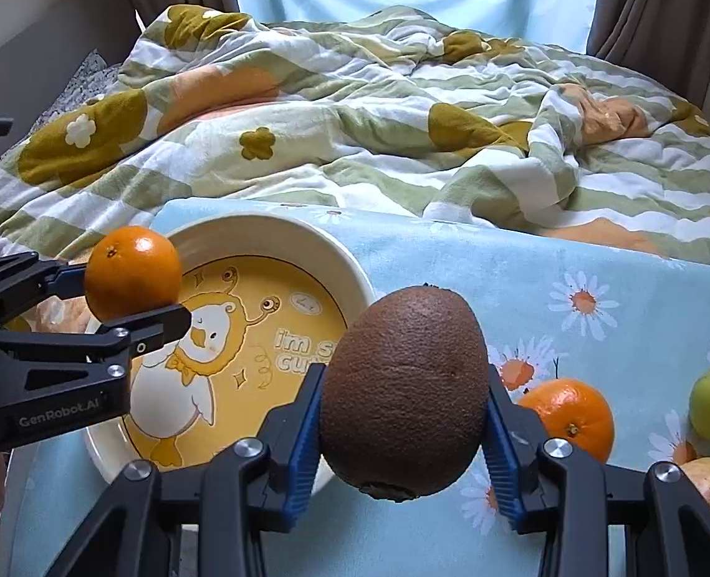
### How far are the spot at pixel column 157, row 61 and the spot at pixel column 475, row 37 from each other, in mm? Digits only.
866

### Let me check the distance from the spot at pixel column 487, row 40 to the spot at pixel column 642, row 25. (in mm) Digits only.
564

### Quick one: depth of the spot at pixel column 146, row 279, in mm? Digits only.
168

### Is the spot at pixel column 642, row 25 less than 400mm out from the lens?
nope

### Estimate depth: the spot at pixel column 475, row 37. (in mm) Digits only.
867

